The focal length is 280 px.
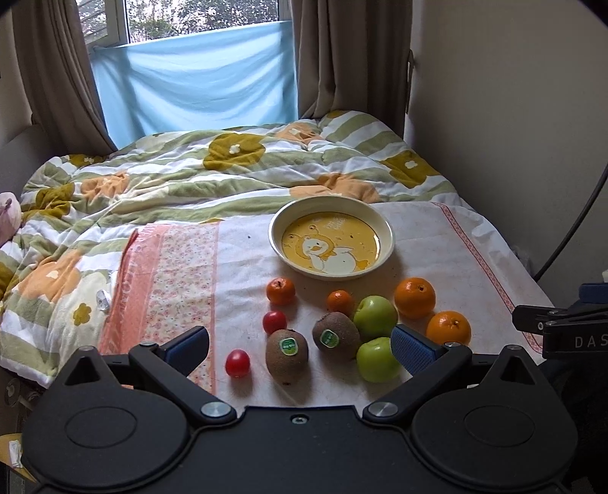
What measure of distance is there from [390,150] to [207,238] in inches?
36.58

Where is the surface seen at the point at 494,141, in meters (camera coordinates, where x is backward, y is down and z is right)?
(-0.829, -0.473, 0.754)

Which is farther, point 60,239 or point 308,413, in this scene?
point 60,239

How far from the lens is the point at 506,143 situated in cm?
76.6

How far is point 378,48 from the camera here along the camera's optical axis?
1123mm

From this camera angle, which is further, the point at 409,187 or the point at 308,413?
the point at 409,187

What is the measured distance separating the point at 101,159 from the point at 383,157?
4.902 ft

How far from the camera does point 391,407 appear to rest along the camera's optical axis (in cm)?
6.2

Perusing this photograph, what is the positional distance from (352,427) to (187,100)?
1742 mm

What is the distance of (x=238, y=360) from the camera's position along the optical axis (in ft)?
1.018

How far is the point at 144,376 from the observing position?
3.01 inches

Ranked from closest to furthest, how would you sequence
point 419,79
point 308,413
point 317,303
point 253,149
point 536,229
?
point 308,413, point 317,303, point 536,229, point 253,149, point 419,79

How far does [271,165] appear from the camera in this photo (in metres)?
0.977

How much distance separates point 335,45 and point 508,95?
79.1cm

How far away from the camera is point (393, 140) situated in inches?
43.94

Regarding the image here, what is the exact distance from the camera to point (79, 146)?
116.9cm

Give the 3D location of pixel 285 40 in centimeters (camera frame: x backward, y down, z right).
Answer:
(-119.7, -122.4, -7.5)

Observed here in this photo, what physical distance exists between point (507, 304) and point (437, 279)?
0.453 feet

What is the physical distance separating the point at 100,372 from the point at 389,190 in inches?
37.44

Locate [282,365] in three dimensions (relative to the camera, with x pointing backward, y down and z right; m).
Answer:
(-0.297, 0.111, -0.018)

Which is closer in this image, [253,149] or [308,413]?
[308,413]

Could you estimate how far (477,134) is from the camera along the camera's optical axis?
91.2 cm

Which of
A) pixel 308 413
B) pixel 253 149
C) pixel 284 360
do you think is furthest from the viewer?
pixel 253 149
